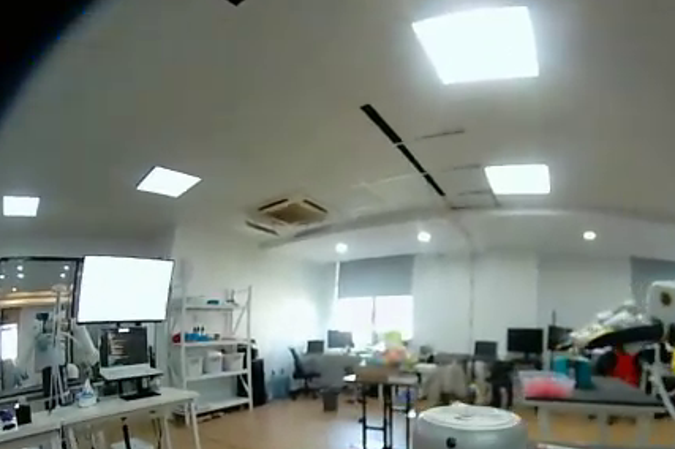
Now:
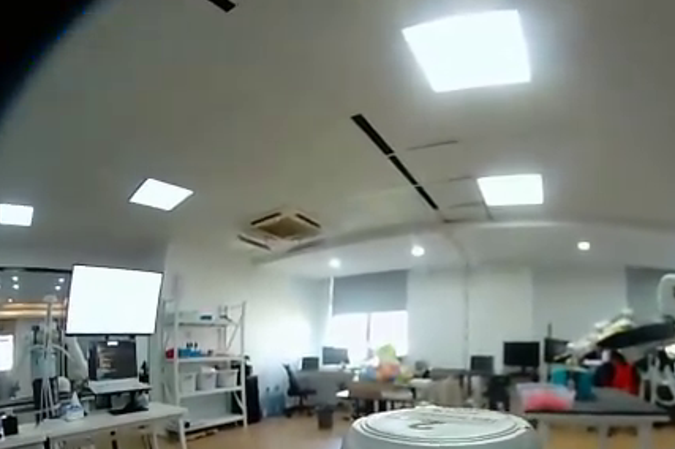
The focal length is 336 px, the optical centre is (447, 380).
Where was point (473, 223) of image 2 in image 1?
[480, 210]
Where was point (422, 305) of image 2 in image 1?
[428, 290]
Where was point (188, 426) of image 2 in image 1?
[196, 409]
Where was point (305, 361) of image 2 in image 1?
[311, 344]
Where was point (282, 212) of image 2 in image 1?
[289, 198]
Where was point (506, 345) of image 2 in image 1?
[510, 331]
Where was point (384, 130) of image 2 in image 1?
[393, 120]
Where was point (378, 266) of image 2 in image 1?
[384, 251]
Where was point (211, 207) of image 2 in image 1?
[218, 194]
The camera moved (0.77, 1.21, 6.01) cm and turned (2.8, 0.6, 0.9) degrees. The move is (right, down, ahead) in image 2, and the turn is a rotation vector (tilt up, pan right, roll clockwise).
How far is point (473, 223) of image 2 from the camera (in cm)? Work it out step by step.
Same point in image 1: (480, 210)
Lens distortion: too large to triangulate
Depth by eye ≈ 367.6 cm
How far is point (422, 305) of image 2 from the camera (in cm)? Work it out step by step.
Same point in image 1: (428, 290)
Lens distortion: small
Corrected for the turn = (428, 290) rotated by (-2.8, -0.6, -0.9) degrees = (423, 308)
Shift in y = 308 − 305 = 3 px, too small to triangulate
Depth by eye ≈ 541.7 cm
